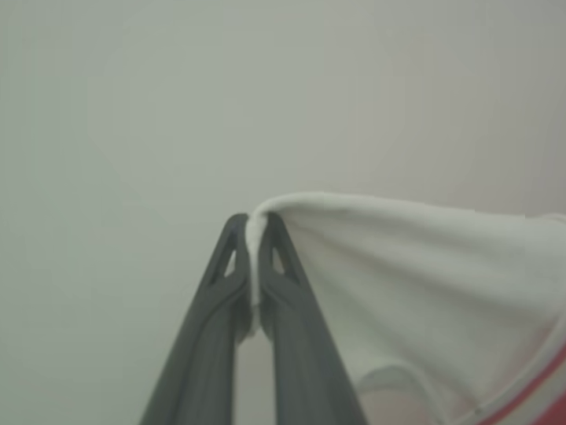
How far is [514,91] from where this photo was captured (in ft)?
0.845

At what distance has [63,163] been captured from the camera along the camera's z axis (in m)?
0.265

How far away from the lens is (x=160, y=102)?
0.257 m

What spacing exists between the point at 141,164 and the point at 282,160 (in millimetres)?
98

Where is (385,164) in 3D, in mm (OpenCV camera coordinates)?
(70, -33, 266)

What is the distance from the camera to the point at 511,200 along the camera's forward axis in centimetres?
27.0

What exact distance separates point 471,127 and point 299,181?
0.399ft

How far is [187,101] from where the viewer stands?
0.257 m

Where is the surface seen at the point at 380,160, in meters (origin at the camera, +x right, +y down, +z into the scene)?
(0.067, -0.035, 0.266)

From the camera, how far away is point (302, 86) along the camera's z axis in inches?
10.07

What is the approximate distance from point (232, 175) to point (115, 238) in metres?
0.097

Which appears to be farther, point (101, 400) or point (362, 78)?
point (101, 400)

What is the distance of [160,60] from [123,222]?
0.381ft

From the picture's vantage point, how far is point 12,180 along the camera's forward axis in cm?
26.7

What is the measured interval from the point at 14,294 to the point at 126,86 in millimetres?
179

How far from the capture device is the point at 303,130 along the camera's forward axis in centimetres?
26.1

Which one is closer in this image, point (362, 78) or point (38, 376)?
point (362, 78)

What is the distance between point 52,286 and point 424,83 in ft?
0.992

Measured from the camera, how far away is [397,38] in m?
0.284

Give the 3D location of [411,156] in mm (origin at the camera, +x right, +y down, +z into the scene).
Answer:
(87, -38, 265)
